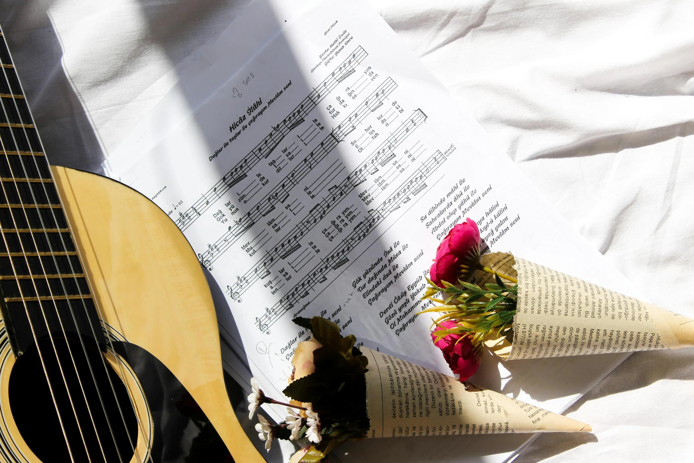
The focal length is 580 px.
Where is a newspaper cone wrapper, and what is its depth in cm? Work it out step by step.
Location: (446, 405)
Opposite edges: (367, 391), (590, 430)
Size in pixels = √((590 − 367)² + (430 − 391)²) = 226 px
Physical size ≈ 14.2 cm
Distance = focal length × physical size ÷ size in pixels = 580 × 14.2 ÷ 226 = 36.4 cm
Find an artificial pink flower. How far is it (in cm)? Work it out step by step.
Location: (456, 253)
Opposite edges: (437, 285), (474, 221)
Size in pixels = √((474 − 437)² + (285 − 221)²) = 74 px
Physical size ≈ 4.9 cm
Distance = focal length × physical size ÷ size in pixels = 580 × 4.9 ÷ 74 = 38.4 cm
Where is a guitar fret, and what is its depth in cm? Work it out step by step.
Location: (46, 298)
Opposite edges: (5, 300), (91, 296)
Size in pixels = √((91 − 5)² + (300 − 296)²) = 86 px
Physical size ≈ 5.4 cm
Distance = focal length × physical size ÷ size in pixels = 580 × 5.4 ÷ 86 = 36.4 cm
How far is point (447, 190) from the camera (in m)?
0.42
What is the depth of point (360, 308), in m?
0.41
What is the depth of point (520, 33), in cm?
44.5
